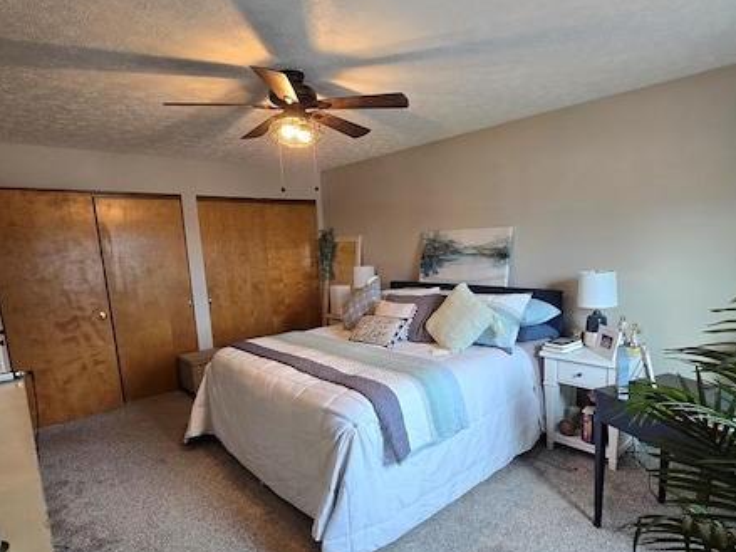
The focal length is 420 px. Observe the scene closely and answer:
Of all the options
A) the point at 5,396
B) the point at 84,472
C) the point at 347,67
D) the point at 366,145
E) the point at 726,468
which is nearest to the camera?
the point at 726,468

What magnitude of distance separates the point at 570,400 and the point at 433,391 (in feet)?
4.50

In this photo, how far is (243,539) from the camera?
212 cm

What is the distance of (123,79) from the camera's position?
8.32ft

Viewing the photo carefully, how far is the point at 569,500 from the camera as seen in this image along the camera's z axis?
2.21 meters

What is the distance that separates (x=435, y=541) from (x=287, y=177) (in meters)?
4.32

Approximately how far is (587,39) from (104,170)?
4.09 meters

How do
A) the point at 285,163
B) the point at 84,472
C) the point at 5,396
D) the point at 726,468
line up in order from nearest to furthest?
the point at 726,468
the point at 5,396
the point at 84,472
the point at 285,163

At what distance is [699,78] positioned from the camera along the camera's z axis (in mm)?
2474

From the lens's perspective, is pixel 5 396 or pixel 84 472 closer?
pixel 5 396

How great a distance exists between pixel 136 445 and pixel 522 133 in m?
3.85

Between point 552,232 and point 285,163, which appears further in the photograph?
point 285,163

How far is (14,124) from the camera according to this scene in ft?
11.0

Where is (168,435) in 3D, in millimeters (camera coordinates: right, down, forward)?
(-1582, 1293, 3448)

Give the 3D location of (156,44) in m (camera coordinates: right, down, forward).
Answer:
(-0.95, -1.04, 2.11)

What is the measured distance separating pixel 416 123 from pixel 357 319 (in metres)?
1.65

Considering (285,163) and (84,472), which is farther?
(285,163)

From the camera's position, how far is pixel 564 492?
2.29 metres

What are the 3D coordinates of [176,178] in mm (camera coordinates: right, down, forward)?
(-1911, -960, 4562)

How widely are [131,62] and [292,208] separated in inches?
122

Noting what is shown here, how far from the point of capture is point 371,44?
7.02 ft

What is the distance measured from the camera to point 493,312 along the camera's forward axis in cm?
288

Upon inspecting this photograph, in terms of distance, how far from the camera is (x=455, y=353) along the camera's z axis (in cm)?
269
